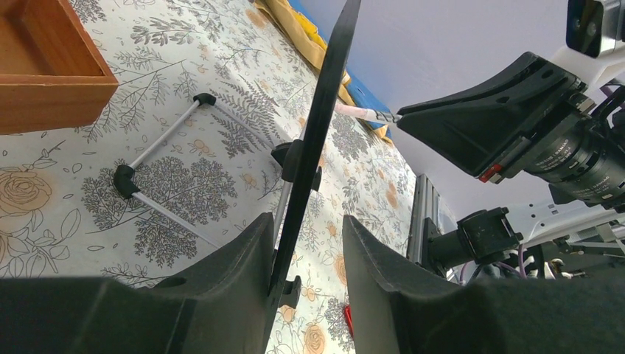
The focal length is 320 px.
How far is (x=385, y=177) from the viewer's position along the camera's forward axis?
642 mm

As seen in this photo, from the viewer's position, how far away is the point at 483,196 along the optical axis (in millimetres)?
863

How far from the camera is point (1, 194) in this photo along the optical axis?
17.4cm

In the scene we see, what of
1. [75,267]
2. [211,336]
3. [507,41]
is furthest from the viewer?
[507,41]

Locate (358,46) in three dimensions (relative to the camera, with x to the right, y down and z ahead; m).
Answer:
(0.112, -0.337, 0.791)

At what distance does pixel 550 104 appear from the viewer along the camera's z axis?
9.20 inches

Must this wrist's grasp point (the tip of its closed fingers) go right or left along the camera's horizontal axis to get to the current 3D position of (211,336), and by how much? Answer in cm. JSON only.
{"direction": "left", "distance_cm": 1.7}

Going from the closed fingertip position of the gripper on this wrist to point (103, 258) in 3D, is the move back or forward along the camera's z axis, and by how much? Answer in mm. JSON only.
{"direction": "forward", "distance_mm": 46}

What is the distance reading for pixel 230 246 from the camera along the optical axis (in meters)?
0.102

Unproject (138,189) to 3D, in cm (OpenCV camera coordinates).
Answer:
(-13.0, 0.6, 23.3)

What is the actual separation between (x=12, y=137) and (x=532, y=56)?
1.223 ft

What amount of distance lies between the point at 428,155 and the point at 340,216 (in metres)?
0.521

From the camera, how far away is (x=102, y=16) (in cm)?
28.9

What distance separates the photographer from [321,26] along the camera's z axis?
0.794m

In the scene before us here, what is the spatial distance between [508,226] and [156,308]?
0.588 m

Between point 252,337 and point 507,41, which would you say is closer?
point 252,337

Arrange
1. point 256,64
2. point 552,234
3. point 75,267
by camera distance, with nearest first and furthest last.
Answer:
point 75,267 < point 256,64 < point 552,234

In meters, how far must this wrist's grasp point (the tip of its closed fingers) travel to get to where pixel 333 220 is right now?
0.273

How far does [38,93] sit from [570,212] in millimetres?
641

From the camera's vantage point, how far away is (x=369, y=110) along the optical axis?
269 mm

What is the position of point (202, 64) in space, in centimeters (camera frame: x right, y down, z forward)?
(-12.9, -13.4, 36.5)

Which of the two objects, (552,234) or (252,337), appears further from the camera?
(552,234)

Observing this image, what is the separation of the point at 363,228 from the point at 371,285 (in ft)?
0.142

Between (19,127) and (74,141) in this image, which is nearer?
(19,127)

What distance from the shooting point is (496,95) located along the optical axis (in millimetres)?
250

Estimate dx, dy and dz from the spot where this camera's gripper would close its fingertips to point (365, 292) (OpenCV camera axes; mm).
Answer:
(16, 11, -65)

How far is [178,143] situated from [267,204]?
0.106 meters
